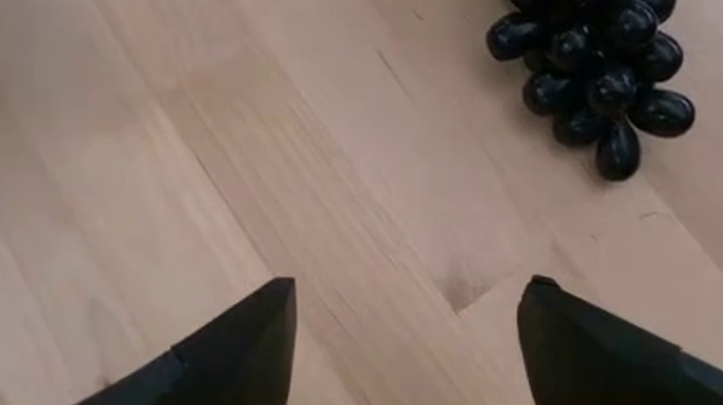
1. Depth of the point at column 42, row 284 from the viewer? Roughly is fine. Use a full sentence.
The range from the camera to the point at column 42, row 284 is 19 centimetres.
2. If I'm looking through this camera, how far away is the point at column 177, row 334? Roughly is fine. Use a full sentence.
The point at column 177, row 334 sits 19 centimetres from the camera.
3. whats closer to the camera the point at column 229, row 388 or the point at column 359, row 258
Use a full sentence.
The point at column 229, row 388 and the point at column 359, row 258 differ in depth, and the closer of them is the point at column 229, row 388.
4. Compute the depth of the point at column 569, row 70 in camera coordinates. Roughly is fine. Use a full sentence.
The point at column 569, row 70 appears at a camera distance of 20 centimetres.
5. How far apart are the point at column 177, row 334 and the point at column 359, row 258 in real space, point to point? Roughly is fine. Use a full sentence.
The distance of the point at column 177, row 334 from the point at column 359, row 258 is about 7 centimetres.
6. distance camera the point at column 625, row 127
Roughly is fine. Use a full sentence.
The camera sees the point at column 625, row 127 at a depth of 21 centimetres.
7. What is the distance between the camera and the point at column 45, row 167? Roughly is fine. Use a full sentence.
In this image, the depth of the point at column 45, row 167 is roughly 21 centimetres.
